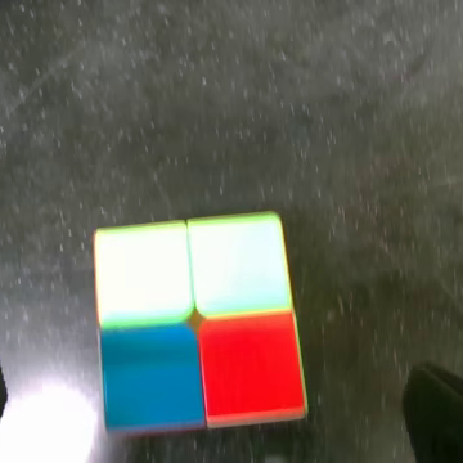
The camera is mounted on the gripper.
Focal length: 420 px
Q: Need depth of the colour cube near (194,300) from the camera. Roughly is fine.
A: Around 11 centimeters.
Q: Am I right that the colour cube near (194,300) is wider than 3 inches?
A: No.
